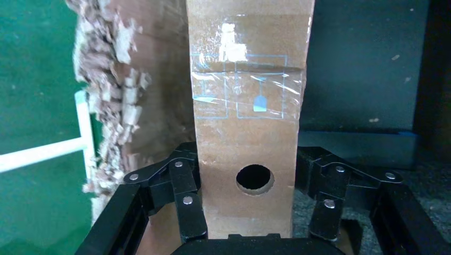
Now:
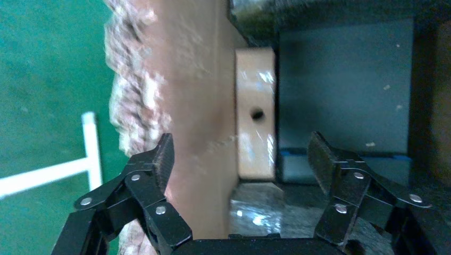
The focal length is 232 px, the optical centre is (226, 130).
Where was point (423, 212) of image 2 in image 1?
on the gripper
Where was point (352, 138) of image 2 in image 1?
[355, 114]
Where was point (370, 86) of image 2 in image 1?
[377, 56]
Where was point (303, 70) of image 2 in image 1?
hidden
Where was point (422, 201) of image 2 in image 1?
on the gripper
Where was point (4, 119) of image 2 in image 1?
out of view
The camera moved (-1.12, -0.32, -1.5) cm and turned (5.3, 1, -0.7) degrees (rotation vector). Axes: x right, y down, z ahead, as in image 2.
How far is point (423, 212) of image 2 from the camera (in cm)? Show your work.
In image 1: it moves with the camera, so can't triangulate
Depth by eye ≈ 8.8 cm
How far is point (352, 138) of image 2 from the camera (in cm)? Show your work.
In image 1: (355, 114)
Lens distortion: small
Corrected for the turn = (355, 114) rotated by (-5.3, -1, 0.7) degrees = (350, 137)
Shift in x = 350 − 352 = -2 px, too small to triangulate
Depth by eye ≈ 33.3 cm
